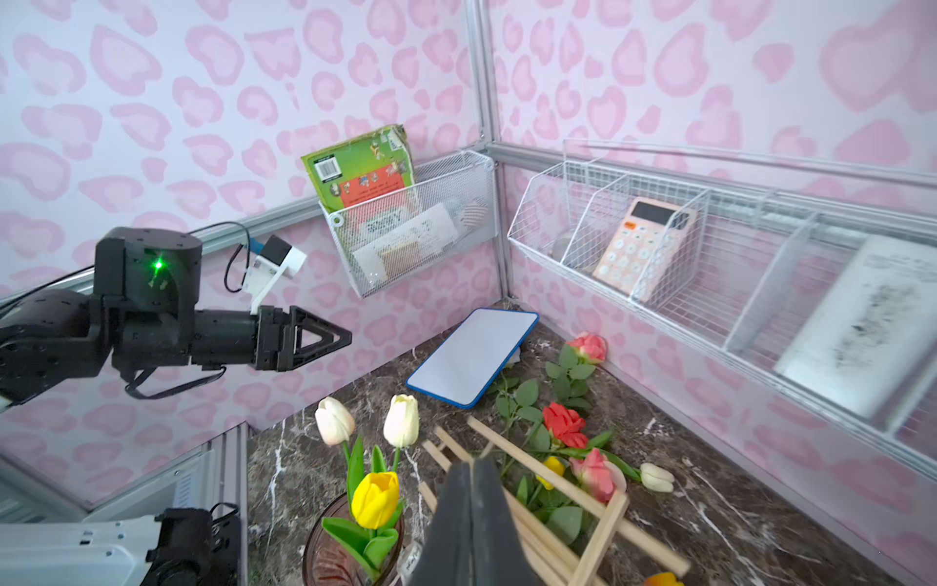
### I'm about to grab the yellow tulip located at <376, 499>. How wide is it? A rough figure will do.
3 cm.

### Next: the pink tulip located at <600, 477> or the yellow tulip located at <376, 499>, which is closer to the camera?
The yellow tulip.

